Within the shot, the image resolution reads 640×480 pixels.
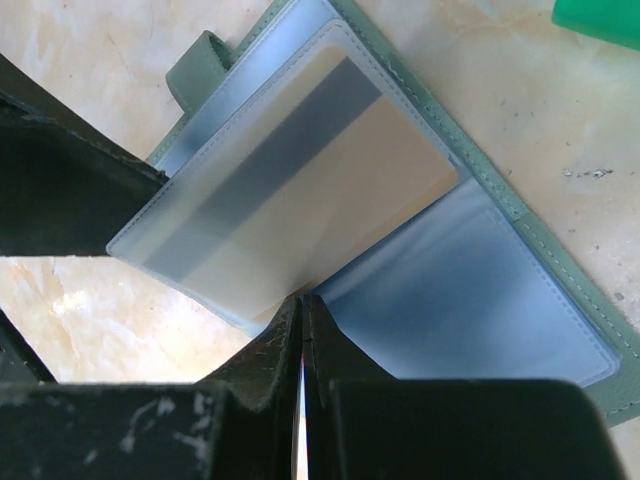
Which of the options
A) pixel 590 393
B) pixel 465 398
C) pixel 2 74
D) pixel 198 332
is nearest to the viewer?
pixel 465 398

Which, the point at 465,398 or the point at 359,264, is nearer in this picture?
the point at 465,398

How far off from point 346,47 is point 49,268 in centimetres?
19.3

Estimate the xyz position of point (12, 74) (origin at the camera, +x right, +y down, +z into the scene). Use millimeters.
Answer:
(-74, -40, 102)

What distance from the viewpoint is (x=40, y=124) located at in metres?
0.099

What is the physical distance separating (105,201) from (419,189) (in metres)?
0.087

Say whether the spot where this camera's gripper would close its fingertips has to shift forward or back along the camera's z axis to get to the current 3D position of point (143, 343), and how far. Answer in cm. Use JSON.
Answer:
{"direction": "forward", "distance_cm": 4.5}

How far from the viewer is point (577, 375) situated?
119 mm

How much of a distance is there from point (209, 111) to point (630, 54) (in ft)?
0.404

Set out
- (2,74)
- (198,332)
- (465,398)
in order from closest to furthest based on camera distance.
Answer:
1. (465,398)
2. (2,74)
3. (198,332)

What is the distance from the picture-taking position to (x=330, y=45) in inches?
3.81

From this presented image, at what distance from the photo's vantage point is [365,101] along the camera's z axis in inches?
4.16

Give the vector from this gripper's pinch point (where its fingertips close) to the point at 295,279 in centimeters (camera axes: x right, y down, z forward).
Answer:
(-0.3, -0.9, -0.7)

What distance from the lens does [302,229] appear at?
0.422 feet

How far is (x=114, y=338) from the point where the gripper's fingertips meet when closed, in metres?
0.109

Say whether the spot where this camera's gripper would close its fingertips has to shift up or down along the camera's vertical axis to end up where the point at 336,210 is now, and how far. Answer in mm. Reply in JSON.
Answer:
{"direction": "up", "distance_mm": 30}

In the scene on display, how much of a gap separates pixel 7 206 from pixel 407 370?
12.6 cm

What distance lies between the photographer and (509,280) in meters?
0.123

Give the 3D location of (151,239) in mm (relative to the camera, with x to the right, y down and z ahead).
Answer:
(-49, 0, 126)

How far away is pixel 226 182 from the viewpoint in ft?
0.382

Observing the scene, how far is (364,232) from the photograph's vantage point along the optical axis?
0.435 ft

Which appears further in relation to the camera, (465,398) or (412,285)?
(412,285)

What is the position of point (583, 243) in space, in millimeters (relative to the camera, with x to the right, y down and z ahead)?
(72, 1, 117)

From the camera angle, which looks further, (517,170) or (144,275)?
(144,275)

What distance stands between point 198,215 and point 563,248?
0.102 meters

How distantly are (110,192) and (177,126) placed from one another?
0.060m

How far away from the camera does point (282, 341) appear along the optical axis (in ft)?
0.322
